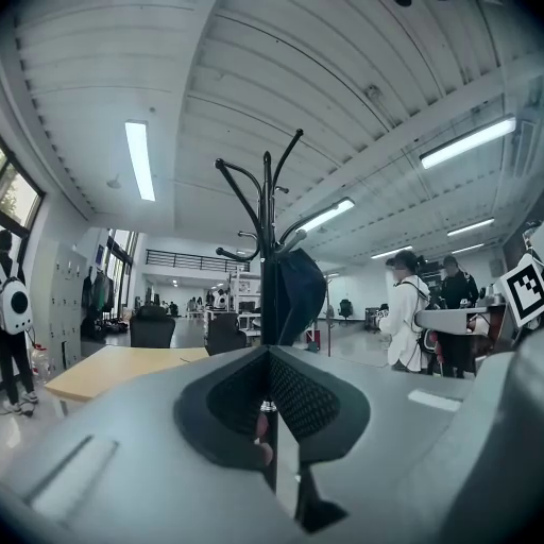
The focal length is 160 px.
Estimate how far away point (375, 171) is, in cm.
166.3
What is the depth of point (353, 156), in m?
1.51
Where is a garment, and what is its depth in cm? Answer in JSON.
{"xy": [406, 303], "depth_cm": 97.9}
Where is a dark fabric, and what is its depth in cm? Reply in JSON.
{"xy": [302, 284], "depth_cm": 33.2}
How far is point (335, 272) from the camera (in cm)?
477.1
